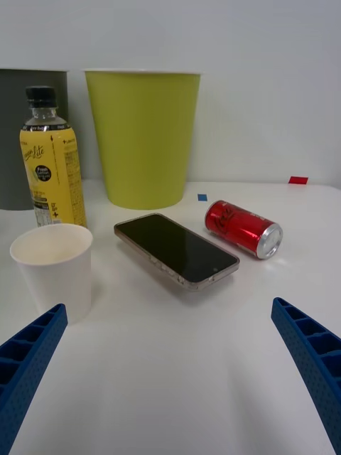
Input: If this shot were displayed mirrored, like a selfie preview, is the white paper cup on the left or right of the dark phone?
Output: right
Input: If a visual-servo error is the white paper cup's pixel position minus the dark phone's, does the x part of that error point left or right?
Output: left
